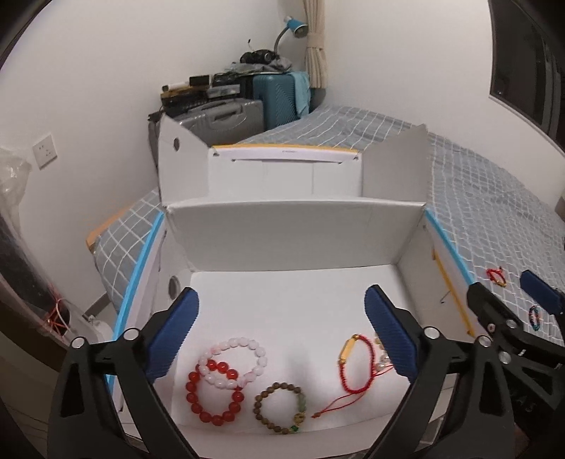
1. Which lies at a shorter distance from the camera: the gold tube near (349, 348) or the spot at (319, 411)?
The spot at (319, 411)
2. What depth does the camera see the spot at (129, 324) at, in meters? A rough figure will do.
Approx. 0.14 m
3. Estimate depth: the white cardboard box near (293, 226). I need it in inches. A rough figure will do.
Approx. 10 in
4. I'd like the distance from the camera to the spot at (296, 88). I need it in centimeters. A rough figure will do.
Approx. 93 cm
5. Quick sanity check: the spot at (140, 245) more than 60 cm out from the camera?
No
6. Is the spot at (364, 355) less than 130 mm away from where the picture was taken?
No
